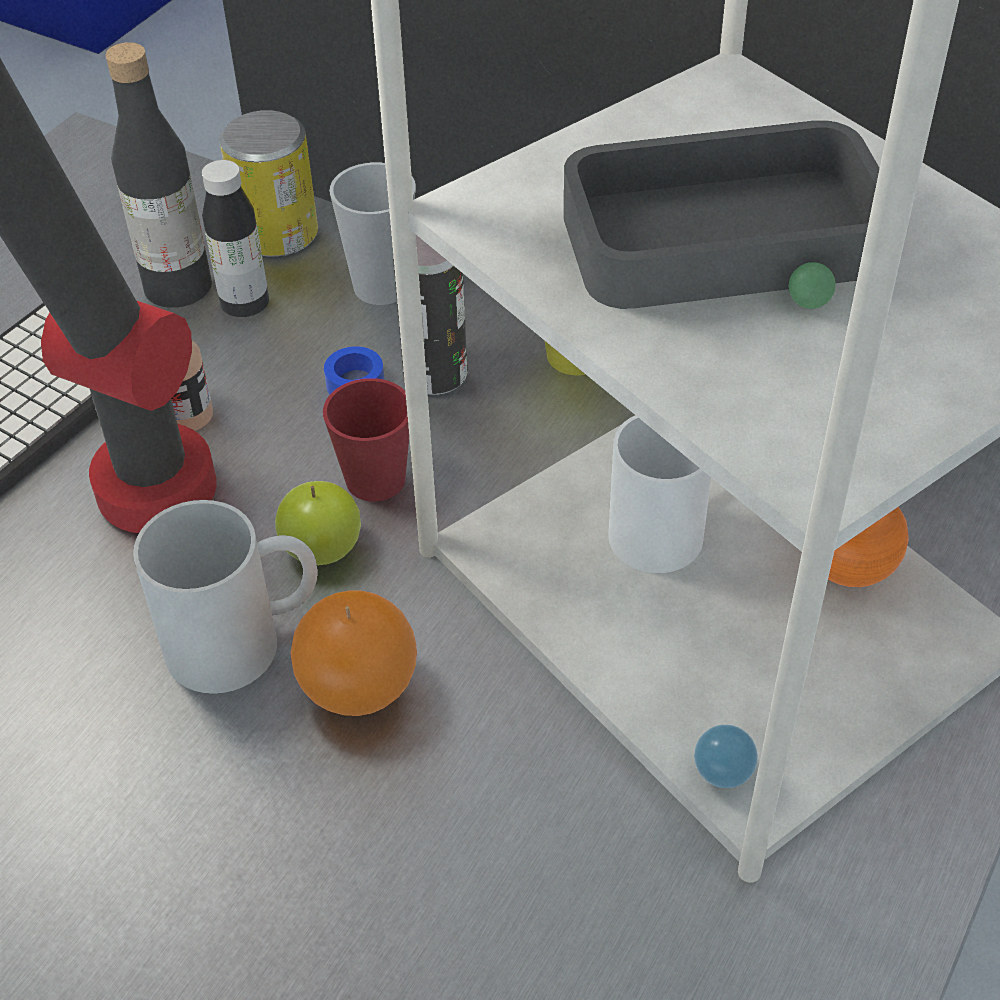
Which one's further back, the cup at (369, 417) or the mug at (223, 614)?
the cup
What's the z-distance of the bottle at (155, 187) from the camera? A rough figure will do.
122 centimetres
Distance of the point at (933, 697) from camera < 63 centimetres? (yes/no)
no
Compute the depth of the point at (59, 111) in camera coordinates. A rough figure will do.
290 centimetres
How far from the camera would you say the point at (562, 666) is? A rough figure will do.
103 centimetres
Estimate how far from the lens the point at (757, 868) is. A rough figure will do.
93 centimetres
